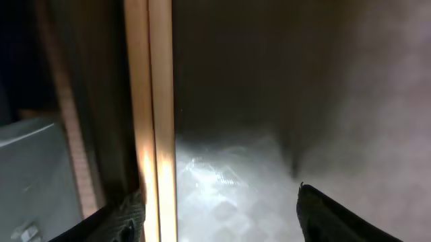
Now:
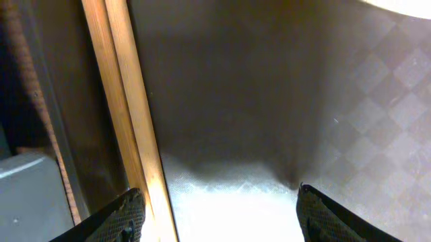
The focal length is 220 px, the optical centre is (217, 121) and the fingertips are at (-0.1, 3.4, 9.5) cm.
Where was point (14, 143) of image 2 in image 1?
[16, 106]
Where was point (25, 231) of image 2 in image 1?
[35, 199]
